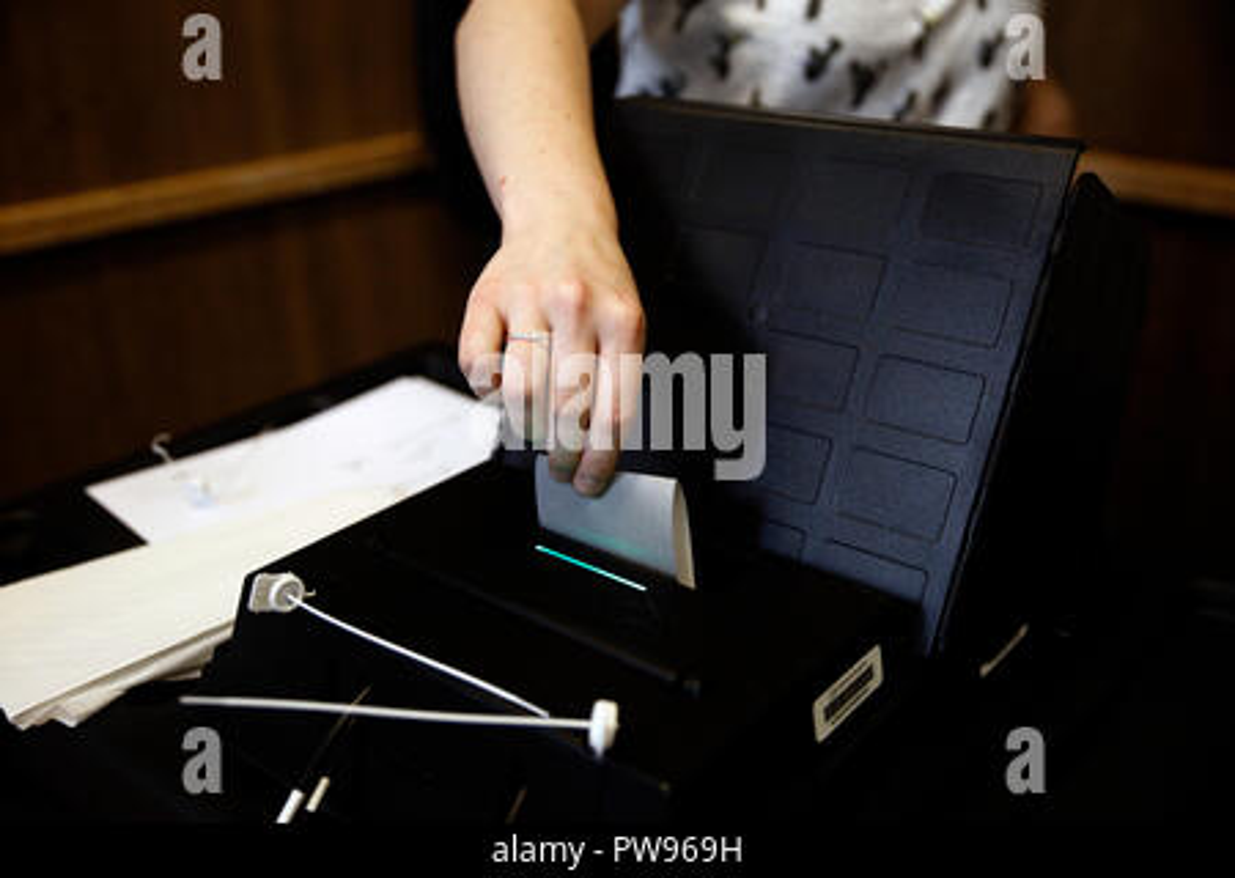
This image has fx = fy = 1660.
Of the white paper sheet at x=314, y=462 and the voting machine, the camera is farther from the white paper sheet.
